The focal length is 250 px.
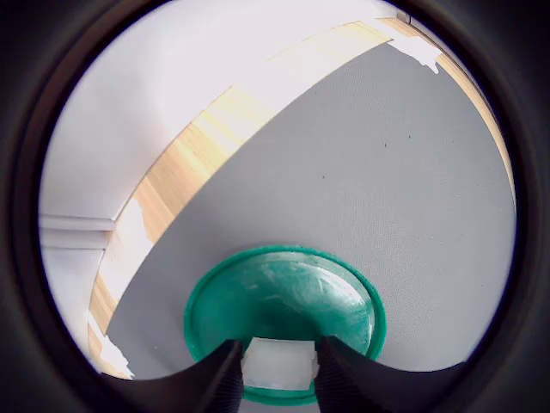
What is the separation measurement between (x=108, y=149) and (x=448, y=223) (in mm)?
157

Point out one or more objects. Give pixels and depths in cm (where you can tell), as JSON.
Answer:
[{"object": "green lid", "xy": [284, 301], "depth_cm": 8.7}, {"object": "white terminal", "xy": [277, 363]}]

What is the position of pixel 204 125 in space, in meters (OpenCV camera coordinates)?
(-0.034, -0.042, 0.104)

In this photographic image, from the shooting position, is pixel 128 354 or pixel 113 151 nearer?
pixel 113 151

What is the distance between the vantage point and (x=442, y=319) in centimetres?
7.8

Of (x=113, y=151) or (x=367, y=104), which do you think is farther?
(x=367, y=104)

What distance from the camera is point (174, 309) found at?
97 millimetres

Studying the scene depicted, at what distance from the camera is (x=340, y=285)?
85mm

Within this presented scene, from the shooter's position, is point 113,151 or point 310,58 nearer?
point 113,151

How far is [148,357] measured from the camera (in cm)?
9.6

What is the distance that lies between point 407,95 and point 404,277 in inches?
3.63

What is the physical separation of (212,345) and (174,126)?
0.103 m

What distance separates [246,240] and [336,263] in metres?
0.036

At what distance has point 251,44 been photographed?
8.6 cm

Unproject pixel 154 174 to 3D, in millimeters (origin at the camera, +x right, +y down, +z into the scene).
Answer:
(-62, -20, 105)

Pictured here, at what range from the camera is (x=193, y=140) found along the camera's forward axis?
10.4 cm

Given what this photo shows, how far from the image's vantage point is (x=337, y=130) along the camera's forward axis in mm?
96

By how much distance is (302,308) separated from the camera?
86 mm
